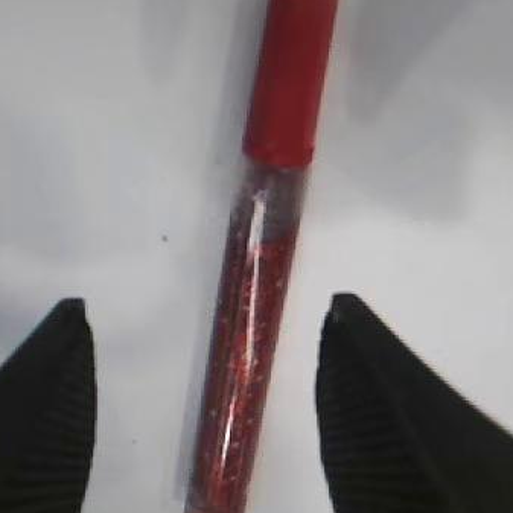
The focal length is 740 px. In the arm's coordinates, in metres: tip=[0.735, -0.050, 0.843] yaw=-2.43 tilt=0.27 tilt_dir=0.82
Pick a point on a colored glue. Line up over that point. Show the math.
Colored glue: at (268, 279)
Going straight down, the gripper lands at: (242, 216)
Offset right in the image ≈ 0.007 m
Offset up in the image ≈ -0.012 m
Image right, in the arm's axes = (cos(yaw), sin(yaw)) = (cos(-2.43), sin(-2.43)) = (-0.757, -0.653)
Image up, in the arm's axes = (-sin(yaw), cos(yaw)) = (0.653, -0.757)
Move = offset right × image right + offset up × image up = 0.007 × (-0.757, -0.653) + (-0.012) × (0.653, -0.757) = (-0.013, 0.005) m
New position = tip + move = (0.735, -0.050) + (-0.013, 0.005) = (0.722, -0.045) m
Length of the move = √((-0.013)² + 0.005²) = 0.014 m
Already lined up (within 0.02 m)? 0.014 < 0.02, so yes
